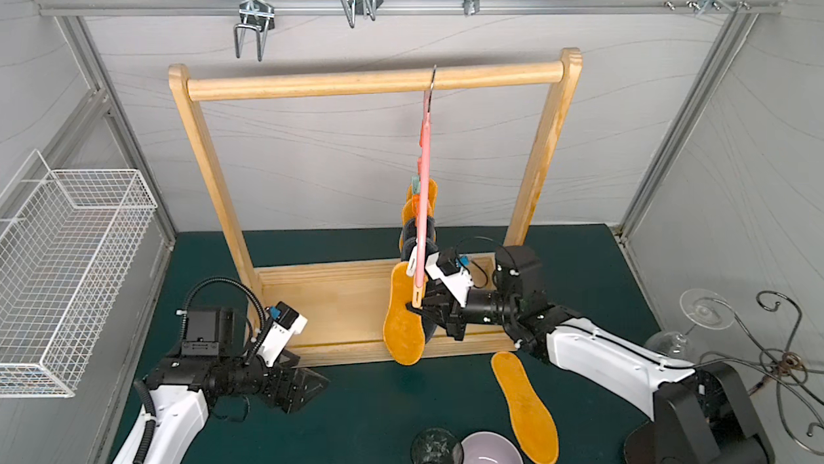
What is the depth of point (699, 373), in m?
0.50
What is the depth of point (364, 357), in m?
0.98
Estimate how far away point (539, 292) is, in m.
0.70
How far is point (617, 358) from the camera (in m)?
0.56
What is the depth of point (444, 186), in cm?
120.3
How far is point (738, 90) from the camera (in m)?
0.90
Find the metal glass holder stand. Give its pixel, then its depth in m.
(791, 373), 0.633 m
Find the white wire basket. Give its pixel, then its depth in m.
(68, 242), 0.776 m
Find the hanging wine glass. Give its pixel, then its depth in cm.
(706, 308), 68.0 cm
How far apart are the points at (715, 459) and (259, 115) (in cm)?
96.0
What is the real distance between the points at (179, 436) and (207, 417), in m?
0.07
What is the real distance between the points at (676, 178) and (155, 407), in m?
1.14
